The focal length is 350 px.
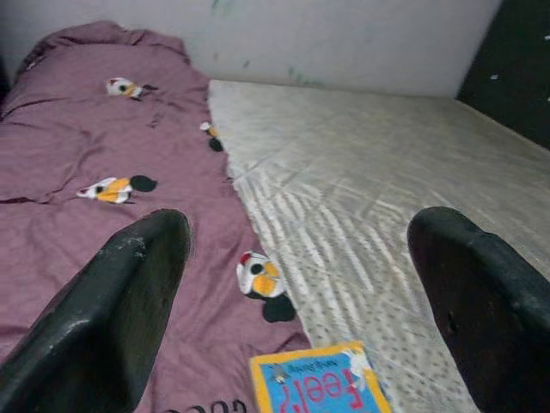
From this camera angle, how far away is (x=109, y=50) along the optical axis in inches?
40.31

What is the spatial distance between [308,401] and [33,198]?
1.749ft

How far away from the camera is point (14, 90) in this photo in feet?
2.876

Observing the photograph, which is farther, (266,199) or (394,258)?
(266,199)

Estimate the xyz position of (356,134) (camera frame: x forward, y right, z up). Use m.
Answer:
(1.084, 0.244, 0.223)

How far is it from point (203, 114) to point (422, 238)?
921 mm

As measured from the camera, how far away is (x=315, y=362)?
40.3cm

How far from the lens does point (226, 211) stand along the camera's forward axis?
0.614m

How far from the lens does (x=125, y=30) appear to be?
1094mm

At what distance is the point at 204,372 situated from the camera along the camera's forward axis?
34.7 centimetres

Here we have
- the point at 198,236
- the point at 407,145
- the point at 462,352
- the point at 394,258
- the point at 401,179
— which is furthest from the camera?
the point at 407,145

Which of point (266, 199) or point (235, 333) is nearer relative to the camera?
point (235, 333)

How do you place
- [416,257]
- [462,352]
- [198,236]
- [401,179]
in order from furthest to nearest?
[401,179], [198,236], [416,257], [462,352]

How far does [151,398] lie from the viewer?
0.305 metres

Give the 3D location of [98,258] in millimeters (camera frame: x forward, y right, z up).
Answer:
(68, -35, -10)

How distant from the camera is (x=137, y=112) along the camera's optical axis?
34.58 inches

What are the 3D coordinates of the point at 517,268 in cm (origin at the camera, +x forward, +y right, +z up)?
(6.3, 4.4, -1.1)

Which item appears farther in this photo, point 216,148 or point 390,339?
point 216,148

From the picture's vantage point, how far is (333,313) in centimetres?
51.1

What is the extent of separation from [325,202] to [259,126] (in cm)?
37.6

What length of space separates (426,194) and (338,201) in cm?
25.1

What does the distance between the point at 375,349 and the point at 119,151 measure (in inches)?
24.14

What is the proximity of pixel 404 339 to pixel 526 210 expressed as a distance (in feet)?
2.021
